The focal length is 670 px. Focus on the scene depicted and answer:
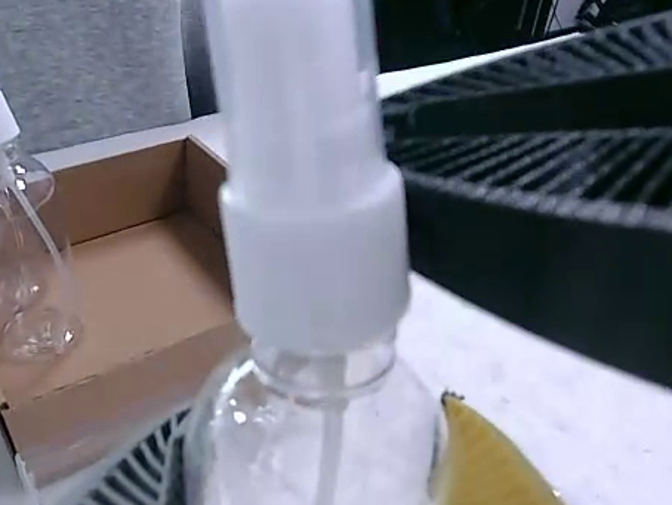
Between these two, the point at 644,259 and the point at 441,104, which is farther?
the point at 441,104

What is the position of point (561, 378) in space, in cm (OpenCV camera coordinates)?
(10.8, 6.1, 32.8)

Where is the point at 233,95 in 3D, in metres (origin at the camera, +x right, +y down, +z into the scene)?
(-0.011, -0.017, 0.074)

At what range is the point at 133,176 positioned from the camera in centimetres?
37.8

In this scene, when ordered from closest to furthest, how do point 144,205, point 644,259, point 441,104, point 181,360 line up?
point 644,259
point 441,104
point 181,360
point 144,205

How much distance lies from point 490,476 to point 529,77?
64 mm

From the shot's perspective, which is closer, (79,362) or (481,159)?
(481,159)

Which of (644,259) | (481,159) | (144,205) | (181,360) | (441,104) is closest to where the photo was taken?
(644,259)

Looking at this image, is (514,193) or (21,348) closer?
(514,193)

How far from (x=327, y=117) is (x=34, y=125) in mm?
435

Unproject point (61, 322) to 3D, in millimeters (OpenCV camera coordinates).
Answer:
(-136, 34, 321)

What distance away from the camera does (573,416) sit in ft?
1.02

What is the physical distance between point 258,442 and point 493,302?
0.04 meters

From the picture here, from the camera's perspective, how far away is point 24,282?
293mm

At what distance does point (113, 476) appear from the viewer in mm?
92

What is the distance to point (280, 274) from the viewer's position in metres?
0.08

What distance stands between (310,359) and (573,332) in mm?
32

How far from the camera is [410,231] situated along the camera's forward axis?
9.4 cm

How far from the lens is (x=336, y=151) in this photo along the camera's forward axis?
2.90 inches

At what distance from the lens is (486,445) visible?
104mm

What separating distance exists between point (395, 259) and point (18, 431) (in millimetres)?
207

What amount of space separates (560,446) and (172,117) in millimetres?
358

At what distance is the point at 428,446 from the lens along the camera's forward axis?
9.8 cm
